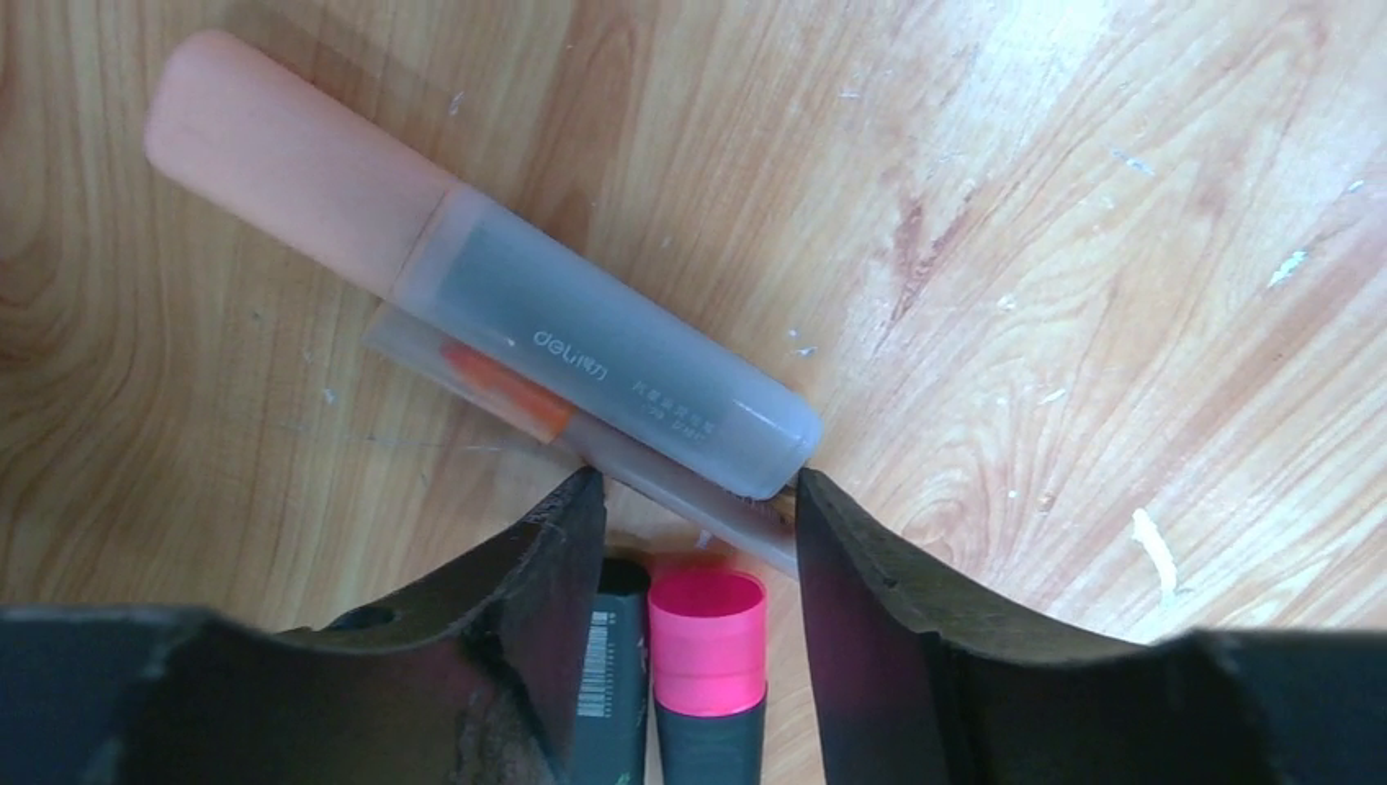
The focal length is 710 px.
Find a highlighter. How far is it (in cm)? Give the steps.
Position in the image: (252, 139)
Opposite edges: (160, 83), (808, 457)
Apparent size = √((808 − 160)² + (457 − 83)²) = 748 px
Actual size ≈ 11.7 cm
Distance = focal length × actual size ÷ apparent size = 710 × 11.7 ÷ 748 = 11.1 cm
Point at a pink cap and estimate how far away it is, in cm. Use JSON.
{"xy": [705, 601], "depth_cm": 15.3}
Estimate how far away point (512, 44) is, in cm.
11.1
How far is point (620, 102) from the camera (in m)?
0.116
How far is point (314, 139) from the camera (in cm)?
10.5
